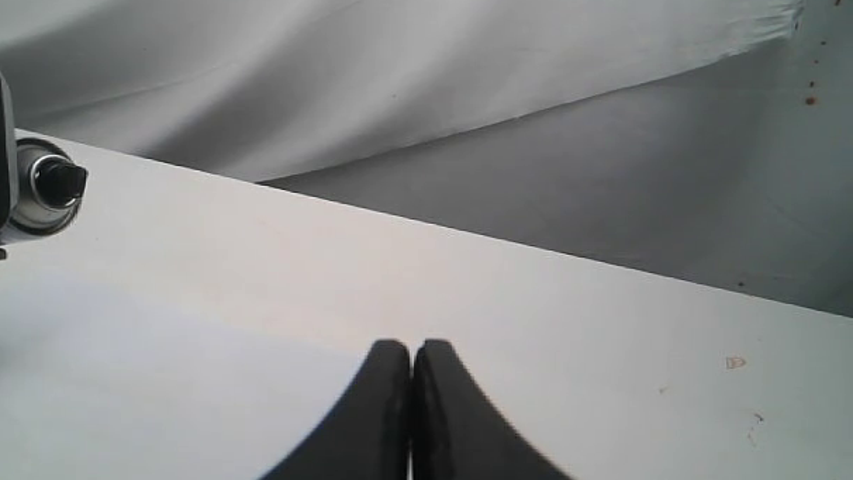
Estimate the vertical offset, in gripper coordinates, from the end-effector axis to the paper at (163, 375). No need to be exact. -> down by 181 millimetres
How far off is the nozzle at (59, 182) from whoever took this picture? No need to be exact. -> 390 millimetres
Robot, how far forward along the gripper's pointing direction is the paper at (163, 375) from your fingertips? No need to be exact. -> 305 millimetres
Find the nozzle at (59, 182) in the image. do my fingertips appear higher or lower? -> lower
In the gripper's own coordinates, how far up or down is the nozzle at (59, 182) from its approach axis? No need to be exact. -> down by 38 millimetres
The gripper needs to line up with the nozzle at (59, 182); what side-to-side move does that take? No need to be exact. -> left by 189 millimetres
